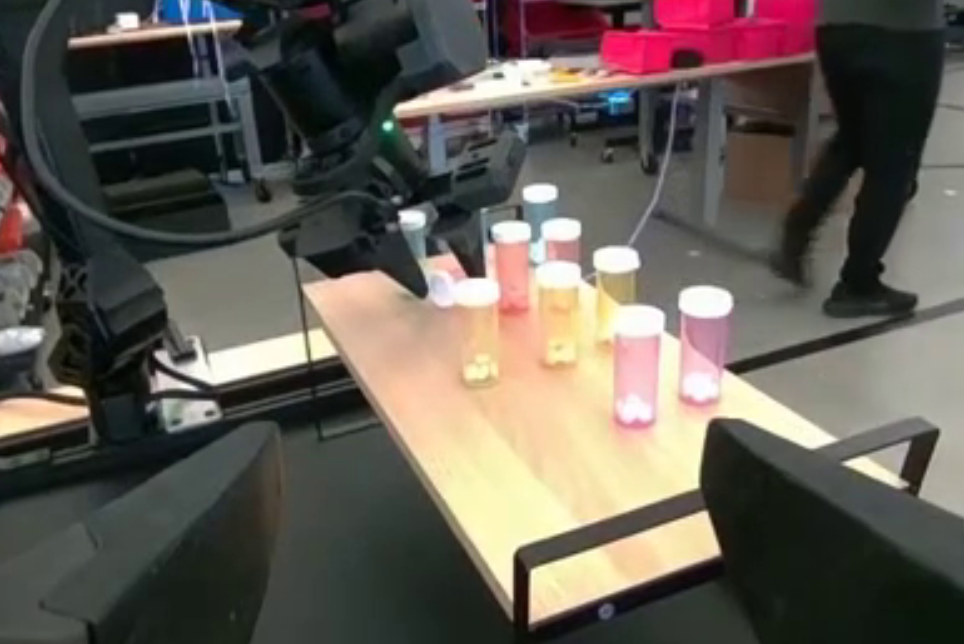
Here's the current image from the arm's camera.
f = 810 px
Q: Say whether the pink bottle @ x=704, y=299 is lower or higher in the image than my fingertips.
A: Higher
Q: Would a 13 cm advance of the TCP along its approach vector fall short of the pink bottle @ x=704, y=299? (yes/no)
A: Yes
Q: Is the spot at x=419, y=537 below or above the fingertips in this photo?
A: Below
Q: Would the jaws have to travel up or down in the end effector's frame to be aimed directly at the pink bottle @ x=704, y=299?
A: Down
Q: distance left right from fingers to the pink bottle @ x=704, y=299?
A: Right: 144 mm
